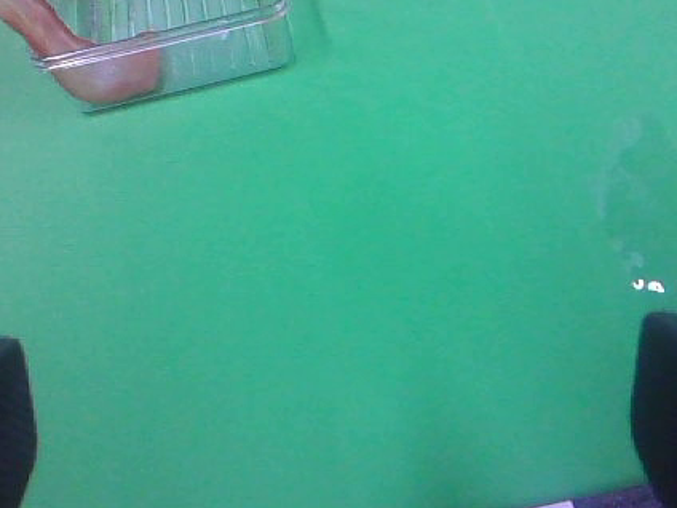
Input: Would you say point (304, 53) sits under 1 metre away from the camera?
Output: Yep
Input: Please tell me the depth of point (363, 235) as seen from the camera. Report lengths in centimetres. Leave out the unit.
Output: 37.1
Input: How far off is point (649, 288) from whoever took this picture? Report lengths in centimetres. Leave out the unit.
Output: 34.3
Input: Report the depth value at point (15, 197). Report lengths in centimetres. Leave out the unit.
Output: 40.4
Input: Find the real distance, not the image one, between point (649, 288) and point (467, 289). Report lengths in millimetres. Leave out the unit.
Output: 75
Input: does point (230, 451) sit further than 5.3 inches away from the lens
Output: Yep
